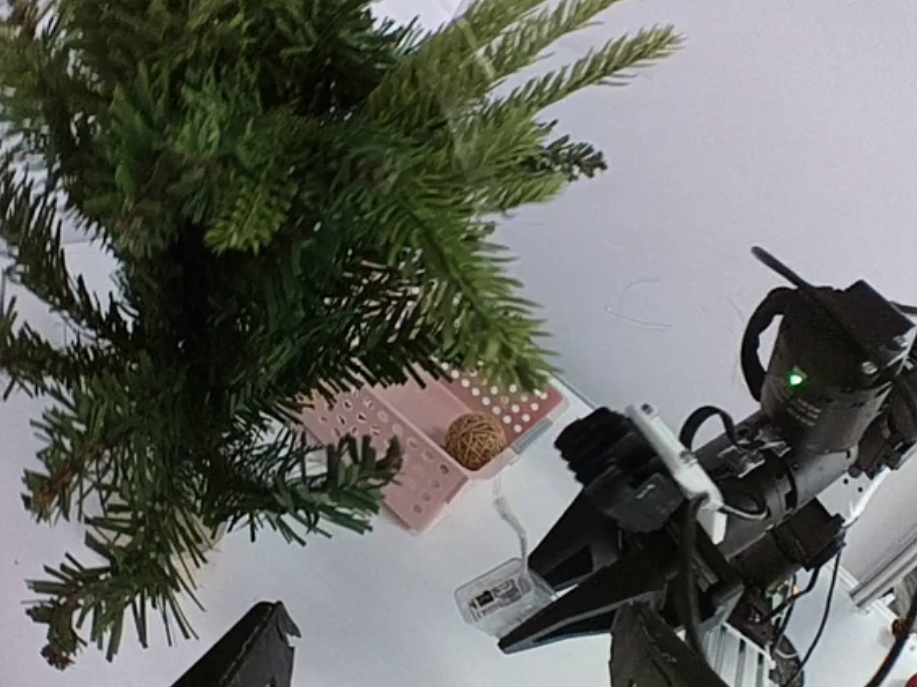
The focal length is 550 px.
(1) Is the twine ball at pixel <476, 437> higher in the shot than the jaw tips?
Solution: Yes.
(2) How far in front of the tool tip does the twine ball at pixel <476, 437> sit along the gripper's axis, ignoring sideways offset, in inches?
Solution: 13.5 inches.
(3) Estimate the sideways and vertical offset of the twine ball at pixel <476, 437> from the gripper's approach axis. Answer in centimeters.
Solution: Right 1.7 centimeters and down 19.1 centimeters.
